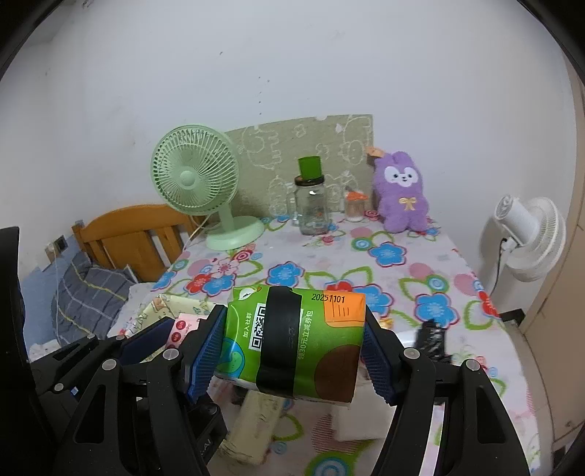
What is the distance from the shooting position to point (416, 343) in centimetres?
22.8

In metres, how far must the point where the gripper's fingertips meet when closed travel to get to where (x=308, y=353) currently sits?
0.041

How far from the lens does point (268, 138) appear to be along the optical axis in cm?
56.8

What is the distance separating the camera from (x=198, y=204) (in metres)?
0.462

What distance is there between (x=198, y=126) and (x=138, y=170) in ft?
1.566

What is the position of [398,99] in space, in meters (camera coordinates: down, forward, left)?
(-0.404, 0.449, -0.288)

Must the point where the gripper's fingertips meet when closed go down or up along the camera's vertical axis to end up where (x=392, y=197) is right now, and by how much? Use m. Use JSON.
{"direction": "up", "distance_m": 0.165}

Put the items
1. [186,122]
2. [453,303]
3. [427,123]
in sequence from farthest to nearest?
1. [186,122]
2. [427,123]
3. [453,303]

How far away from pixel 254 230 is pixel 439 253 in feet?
1.502

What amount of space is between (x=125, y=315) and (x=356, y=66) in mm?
933

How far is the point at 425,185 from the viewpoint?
0.565 m

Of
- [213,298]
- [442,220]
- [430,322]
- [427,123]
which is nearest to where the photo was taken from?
[430,322]

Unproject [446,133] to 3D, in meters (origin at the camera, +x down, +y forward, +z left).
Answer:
(-0.338, 0.465, -0.447)

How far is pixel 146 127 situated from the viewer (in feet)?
1.857

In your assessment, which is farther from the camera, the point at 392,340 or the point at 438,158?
the point at 438,158

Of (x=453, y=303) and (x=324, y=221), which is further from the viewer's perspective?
(x=324, y=221)

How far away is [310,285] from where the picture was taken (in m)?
0.399

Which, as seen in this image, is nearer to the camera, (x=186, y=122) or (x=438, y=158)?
(x=438, y=158)

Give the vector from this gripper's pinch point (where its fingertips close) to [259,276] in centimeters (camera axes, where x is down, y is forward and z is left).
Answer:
(1.5, 31.5, 6.4)

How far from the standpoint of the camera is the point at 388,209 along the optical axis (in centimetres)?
49.8

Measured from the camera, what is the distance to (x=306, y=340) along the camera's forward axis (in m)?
0.092

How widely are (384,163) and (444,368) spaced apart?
21.71 inches

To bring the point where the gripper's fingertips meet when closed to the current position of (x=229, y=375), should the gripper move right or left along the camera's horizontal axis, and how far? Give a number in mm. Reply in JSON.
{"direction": "left", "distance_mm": 30}

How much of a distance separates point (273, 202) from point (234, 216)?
0.141 m

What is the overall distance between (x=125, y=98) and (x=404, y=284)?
1.007 m

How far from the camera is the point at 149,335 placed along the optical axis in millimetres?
122

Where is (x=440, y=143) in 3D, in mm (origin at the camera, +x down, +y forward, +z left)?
(-309, 486, -431)
